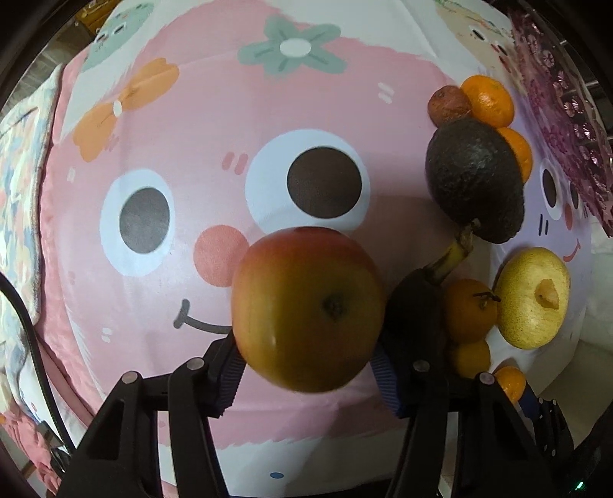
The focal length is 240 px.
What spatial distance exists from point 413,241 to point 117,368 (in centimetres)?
23.3

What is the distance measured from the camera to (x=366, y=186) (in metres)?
0.12

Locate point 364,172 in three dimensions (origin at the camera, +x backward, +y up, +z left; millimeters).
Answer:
(-122, 49, -33)

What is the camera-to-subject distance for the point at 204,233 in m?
0.12

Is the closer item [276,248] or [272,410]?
[276,248]

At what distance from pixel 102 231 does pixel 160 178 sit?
0.06 m

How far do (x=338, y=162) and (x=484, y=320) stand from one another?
0.12 metres

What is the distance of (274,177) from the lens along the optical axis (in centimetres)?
12.0

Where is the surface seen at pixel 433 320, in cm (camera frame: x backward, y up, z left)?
(-10.6, -3.1, -6.6)

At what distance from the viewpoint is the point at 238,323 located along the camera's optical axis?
0.08m

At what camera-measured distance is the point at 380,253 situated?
12.8 cm

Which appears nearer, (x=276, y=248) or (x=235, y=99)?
(x=276, y=248)

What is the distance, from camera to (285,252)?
0.07 meters

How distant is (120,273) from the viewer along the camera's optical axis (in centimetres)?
12.0

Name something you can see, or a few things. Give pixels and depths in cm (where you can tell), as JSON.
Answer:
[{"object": "red-yellow apple", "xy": [308, 306], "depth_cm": 6.9}, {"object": "quilted cushion", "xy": [19, 172]}]

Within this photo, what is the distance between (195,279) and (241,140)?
0.08m

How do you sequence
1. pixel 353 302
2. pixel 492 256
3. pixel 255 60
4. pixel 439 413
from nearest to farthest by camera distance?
pixel 439 413 → pixel 353 302 → pixel 255 60 → pixel 492 256

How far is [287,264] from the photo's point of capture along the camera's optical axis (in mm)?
71
